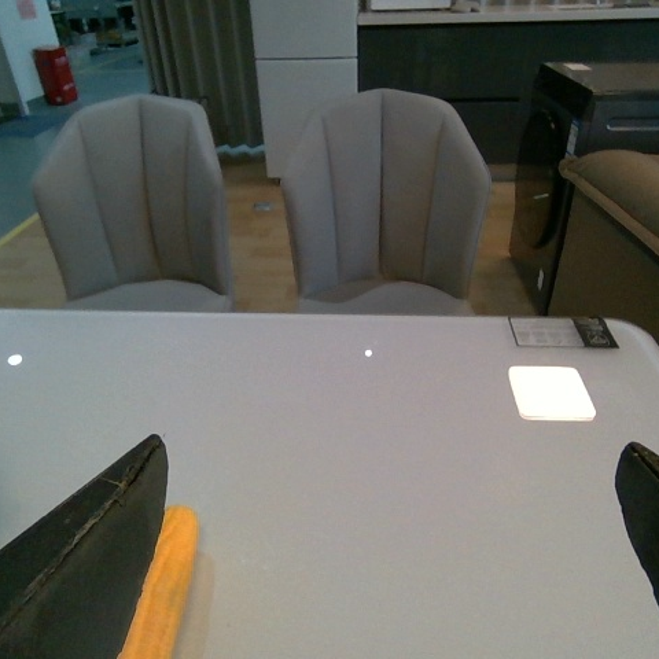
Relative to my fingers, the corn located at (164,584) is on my left.
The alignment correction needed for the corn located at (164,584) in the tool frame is 0.142 m left and 0.288 m down.
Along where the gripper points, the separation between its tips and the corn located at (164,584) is 0.178 m.
